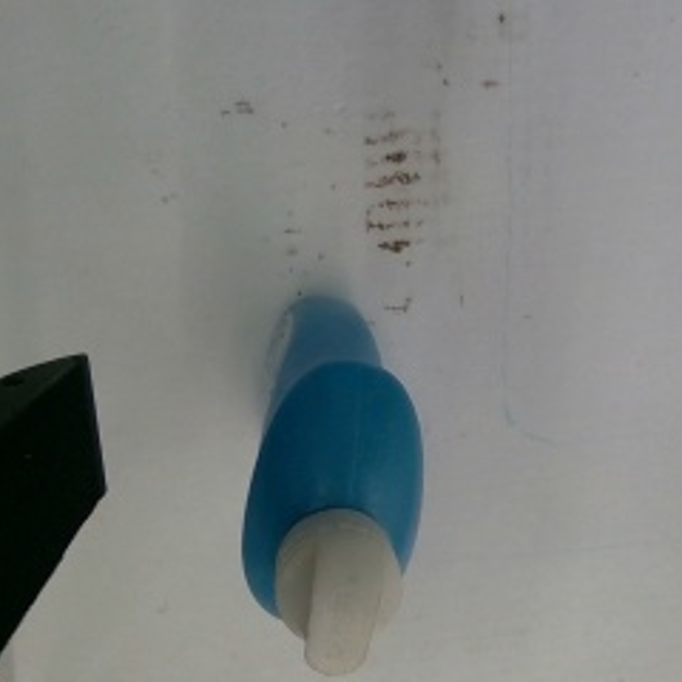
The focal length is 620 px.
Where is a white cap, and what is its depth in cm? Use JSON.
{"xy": [339, 586], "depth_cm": 15.3}
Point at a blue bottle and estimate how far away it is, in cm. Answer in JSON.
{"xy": [333, 490], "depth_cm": 16.6}
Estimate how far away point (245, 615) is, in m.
0.37
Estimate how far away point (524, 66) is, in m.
0.32
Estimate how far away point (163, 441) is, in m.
0.34
